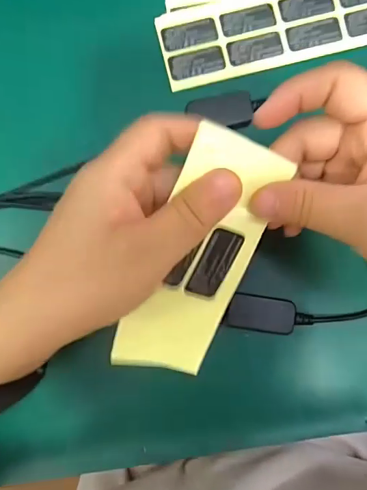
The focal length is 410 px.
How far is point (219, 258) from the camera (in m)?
0.19
